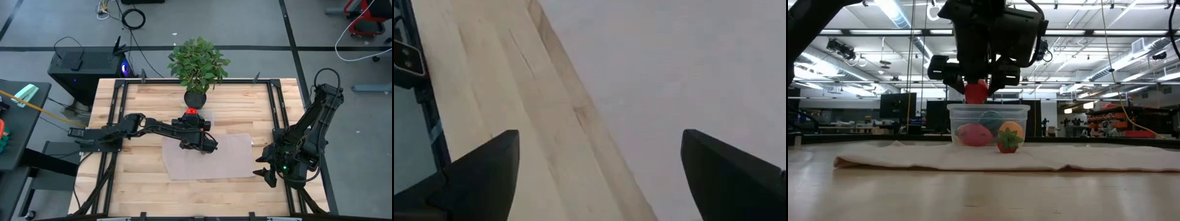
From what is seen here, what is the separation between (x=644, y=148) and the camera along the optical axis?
288 mm

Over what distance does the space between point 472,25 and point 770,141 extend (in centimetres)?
34.0

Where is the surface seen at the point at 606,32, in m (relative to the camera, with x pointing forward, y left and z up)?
(0.322, -0.016, 0.079)

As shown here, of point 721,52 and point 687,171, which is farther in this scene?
point 721,52

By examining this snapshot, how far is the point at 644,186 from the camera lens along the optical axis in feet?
0.924

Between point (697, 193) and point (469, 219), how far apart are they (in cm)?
6.7

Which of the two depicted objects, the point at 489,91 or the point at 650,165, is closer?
the point at 650,165

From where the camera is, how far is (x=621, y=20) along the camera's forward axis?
0.319 meters

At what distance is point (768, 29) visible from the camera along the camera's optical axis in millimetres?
275

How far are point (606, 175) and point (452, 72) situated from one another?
0.739ft

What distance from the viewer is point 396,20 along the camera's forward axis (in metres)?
0.415

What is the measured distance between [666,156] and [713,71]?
85 mm

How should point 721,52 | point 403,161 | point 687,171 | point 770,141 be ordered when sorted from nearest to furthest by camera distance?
point 687,171 < point 770,141 < point 721,52 < point 403,161

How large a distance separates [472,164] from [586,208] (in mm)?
231

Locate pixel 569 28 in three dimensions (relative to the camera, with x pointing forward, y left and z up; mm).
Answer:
(336, 22, 87)

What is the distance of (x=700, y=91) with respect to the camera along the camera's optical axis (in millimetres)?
282

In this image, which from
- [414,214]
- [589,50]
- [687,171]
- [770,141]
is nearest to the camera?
[414,214]

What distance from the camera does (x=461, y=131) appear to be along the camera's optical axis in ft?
1.163

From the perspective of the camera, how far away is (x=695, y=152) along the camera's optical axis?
10.1 cm

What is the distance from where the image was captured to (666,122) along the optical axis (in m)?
0.286

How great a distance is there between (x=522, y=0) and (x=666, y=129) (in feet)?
0.731

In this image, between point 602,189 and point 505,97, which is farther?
point 505,97

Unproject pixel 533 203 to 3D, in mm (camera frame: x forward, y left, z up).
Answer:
(311, 55, -89)
